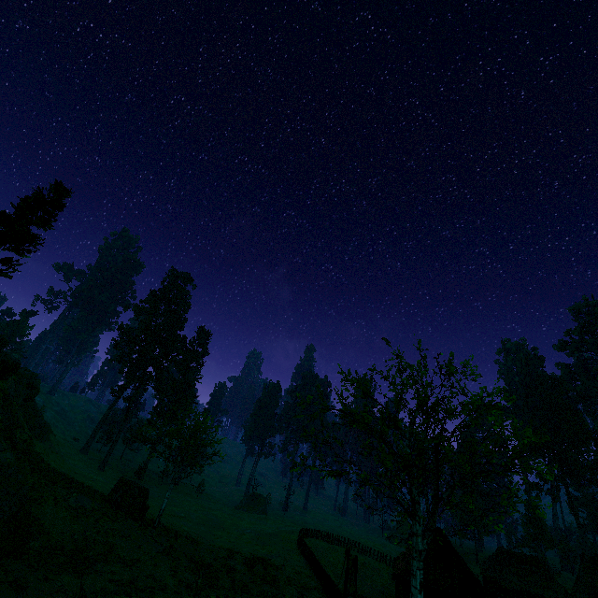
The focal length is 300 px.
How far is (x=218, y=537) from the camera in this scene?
3584cm

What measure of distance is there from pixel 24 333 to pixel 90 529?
77199 mm

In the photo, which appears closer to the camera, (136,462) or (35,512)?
(35,512)

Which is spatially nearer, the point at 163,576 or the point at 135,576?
the point at 135,576

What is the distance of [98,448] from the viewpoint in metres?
70.1

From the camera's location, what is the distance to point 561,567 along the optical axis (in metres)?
63.2

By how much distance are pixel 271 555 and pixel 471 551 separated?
57.4 metres

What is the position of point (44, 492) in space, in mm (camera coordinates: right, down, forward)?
(-17377, 13232, 20406)

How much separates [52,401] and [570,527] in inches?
5365

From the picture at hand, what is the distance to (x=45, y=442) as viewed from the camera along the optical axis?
31.5 m

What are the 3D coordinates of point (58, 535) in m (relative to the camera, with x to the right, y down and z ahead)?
(-14.67, 14.45, 18.23)

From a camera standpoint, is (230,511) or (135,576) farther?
(230,511)

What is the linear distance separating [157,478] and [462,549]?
6770 centimetres

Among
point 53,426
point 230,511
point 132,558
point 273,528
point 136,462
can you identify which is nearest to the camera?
point 132,558

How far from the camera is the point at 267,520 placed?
57719 mm

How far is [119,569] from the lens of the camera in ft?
59.3

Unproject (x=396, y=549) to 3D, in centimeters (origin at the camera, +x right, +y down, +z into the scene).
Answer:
(2013, 5173, 6166)

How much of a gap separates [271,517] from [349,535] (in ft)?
56.2

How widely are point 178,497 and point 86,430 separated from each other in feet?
142

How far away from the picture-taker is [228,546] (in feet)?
105

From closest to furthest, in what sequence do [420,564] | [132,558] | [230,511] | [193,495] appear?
1. [420,564]
2. [132,558]
3. [230,511]
4. [193,495]

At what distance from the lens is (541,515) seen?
1645 centimetres

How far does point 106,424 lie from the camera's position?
3061 inches
